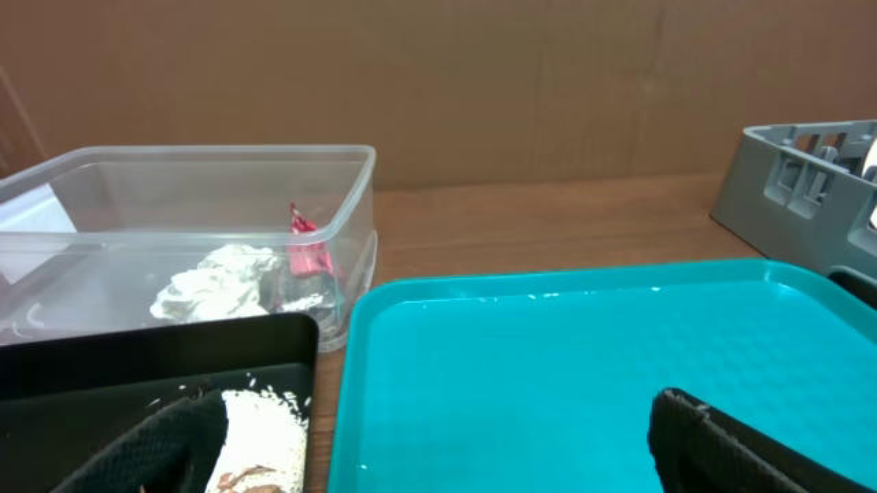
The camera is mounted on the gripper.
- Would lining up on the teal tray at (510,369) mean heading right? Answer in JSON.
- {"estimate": true}
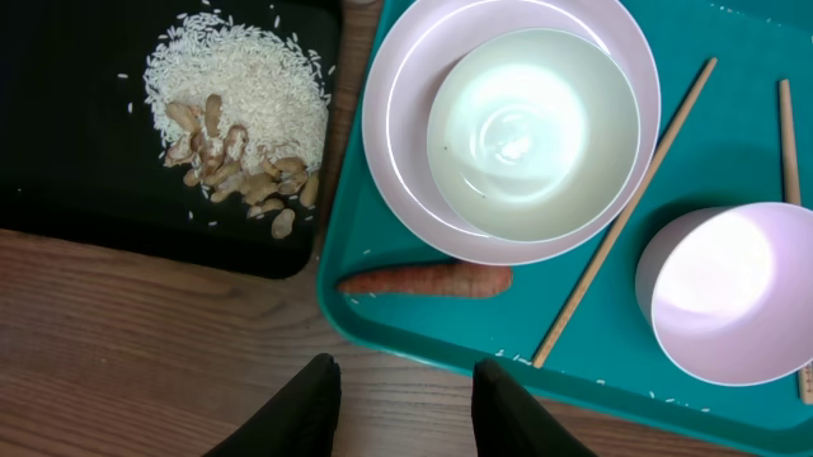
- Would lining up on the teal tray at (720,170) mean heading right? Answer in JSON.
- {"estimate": true}
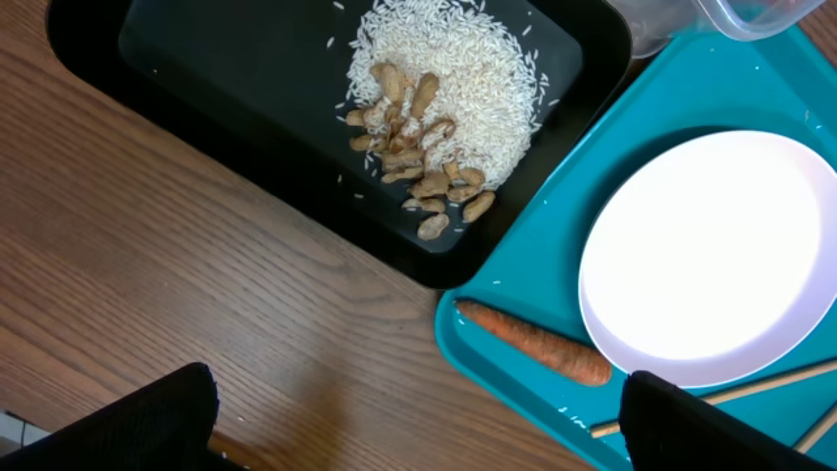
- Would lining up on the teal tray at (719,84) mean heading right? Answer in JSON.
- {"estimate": true}
